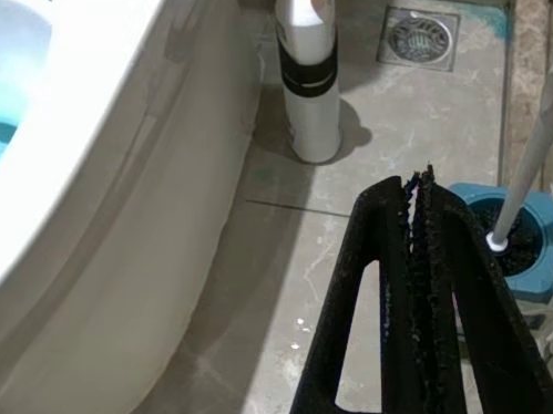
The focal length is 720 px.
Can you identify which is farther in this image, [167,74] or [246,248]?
[246,248]

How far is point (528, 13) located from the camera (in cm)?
89.2

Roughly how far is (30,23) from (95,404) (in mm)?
344

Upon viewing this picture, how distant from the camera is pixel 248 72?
2.840 feet

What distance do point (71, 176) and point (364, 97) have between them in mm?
573

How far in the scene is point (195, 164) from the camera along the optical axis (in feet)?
2.426

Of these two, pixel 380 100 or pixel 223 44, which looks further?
pixel 380 100

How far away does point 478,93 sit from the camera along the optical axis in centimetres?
89.2

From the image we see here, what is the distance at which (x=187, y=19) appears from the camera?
1.633 ft

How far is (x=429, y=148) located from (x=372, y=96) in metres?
0.105

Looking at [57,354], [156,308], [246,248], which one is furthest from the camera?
[246,248]

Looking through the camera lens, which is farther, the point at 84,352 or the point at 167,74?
the point at 84,352

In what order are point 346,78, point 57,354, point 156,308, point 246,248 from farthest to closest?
point 346,78
point 246,248
point 156,308
point 57,354

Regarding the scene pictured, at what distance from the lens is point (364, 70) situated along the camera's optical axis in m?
0.928

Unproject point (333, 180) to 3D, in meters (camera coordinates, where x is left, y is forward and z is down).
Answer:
(-0.068, 0.845, -0.030)

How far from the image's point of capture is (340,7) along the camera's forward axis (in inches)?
39.04

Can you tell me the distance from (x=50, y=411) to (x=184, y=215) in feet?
0.727

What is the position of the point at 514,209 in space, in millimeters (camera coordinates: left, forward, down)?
(-187, 548, 2)

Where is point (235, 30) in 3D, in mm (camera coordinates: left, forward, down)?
(43, 802, -193)

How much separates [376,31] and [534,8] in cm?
20.6

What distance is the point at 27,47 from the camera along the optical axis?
22.47 inches

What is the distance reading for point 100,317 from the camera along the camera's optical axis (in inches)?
24.50

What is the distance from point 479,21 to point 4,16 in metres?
0.625
